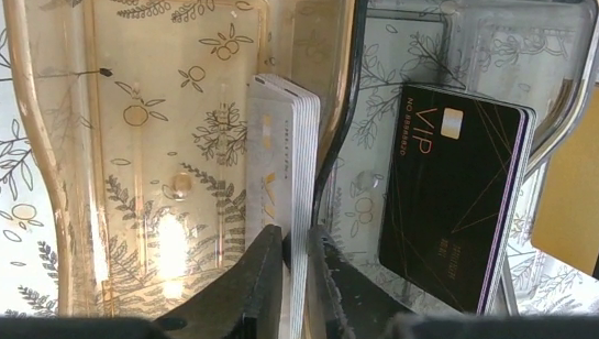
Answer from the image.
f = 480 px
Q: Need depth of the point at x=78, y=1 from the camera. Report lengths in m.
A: ~0.160 m
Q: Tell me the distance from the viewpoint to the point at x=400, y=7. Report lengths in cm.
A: ~19.1 cm
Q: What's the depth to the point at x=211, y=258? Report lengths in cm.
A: ~20.4 cm
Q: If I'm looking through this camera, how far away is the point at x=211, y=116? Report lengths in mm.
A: ~185 mm
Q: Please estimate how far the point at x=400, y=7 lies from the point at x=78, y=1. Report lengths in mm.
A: ~120 mm
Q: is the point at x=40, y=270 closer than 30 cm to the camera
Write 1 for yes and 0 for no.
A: 1
